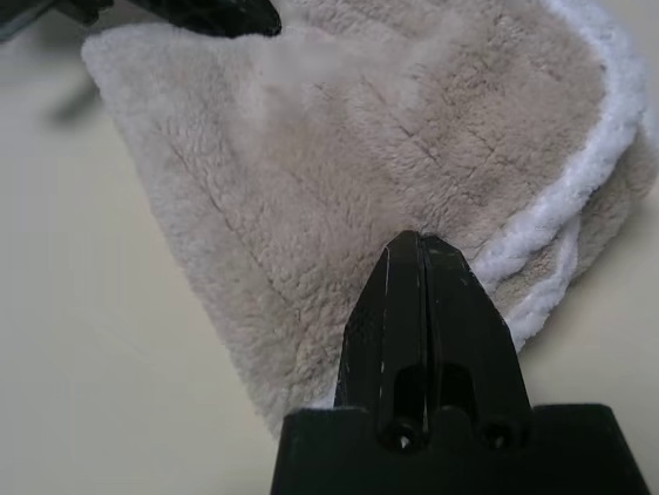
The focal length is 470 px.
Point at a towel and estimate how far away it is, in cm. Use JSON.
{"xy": [443, 90], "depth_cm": 14.0}
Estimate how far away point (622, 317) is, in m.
0.135
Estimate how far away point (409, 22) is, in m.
0.156
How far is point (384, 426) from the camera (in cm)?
6.6
